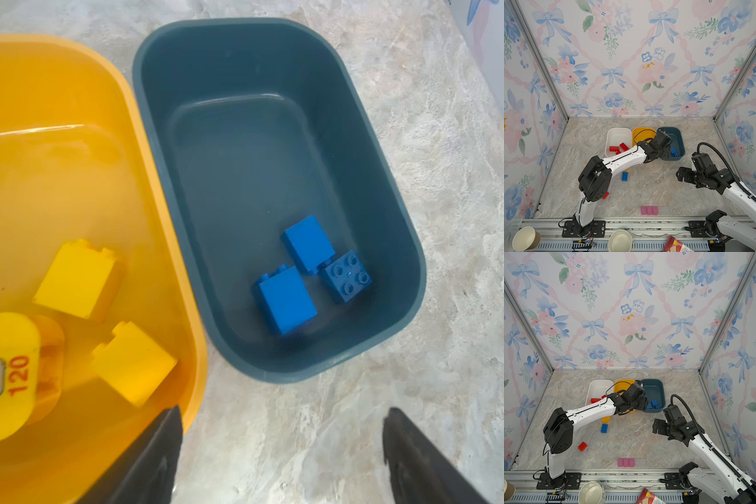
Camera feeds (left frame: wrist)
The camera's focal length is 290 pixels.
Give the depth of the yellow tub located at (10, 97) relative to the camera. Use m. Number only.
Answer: 0.195
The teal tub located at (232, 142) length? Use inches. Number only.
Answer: 9.6
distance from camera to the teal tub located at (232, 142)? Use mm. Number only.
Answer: 264
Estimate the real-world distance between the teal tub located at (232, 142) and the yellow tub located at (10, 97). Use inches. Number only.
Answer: 6.1
